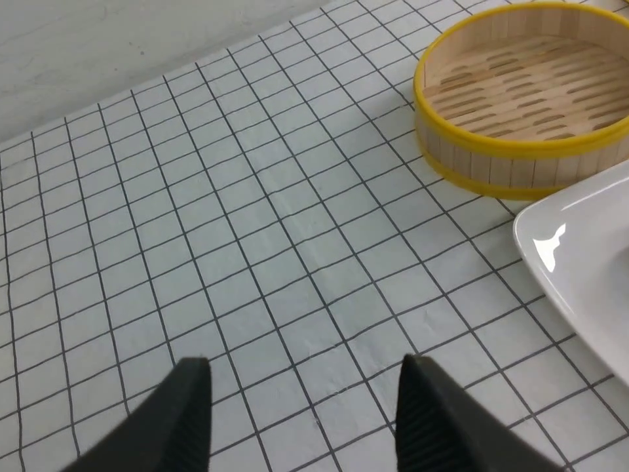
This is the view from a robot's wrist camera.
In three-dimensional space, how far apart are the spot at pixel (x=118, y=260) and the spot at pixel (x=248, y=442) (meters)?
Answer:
0.264 m.
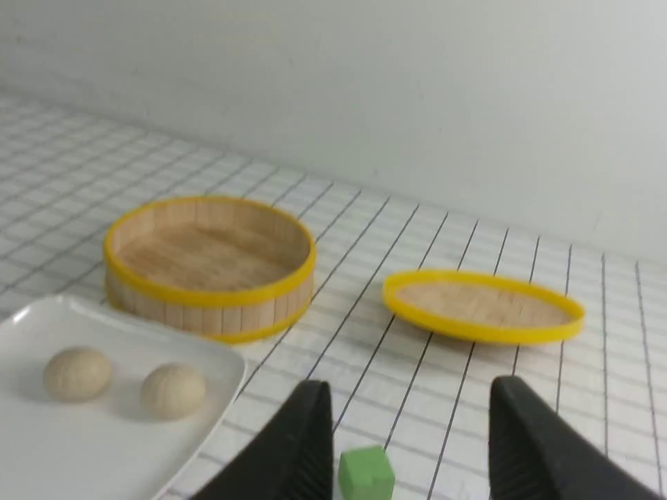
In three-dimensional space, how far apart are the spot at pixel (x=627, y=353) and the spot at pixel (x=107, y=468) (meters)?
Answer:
0.553 m.
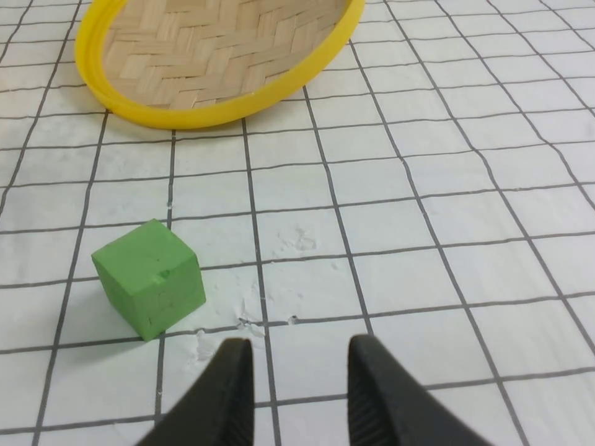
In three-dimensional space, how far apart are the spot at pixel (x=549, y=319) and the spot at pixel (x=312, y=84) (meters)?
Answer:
0.245 m.
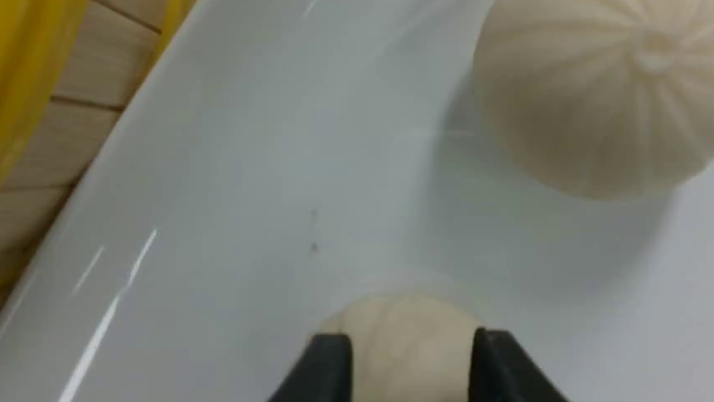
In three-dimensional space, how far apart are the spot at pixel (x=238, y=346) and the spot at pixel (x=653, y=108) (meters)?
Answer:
0.101 m.
